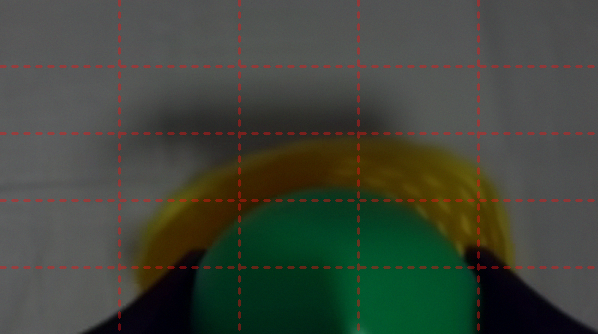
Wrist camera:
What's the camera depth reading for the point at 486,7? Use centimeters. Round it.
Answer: Approximately 38 cm.
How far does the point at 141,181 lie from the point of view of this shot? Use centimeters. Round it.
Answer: Approximately 33 cm.
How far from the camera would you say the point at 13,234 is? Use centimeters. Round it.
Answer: Approximately 32 cm.
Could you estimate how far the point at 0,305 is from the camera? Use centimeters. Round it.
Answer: Approximately 31 cm.
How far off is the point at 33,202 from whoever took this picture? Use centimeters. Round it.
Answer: Approximately 32 cm.
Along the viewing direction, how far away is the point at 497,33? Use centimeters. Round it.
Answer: Approximately 37 cm.
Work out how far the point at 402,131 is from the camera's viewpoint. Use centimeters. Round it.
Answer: Approximately 35 cm.
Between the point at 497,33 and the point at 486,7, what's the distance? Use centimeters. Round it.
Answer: Approximately 2 cm.
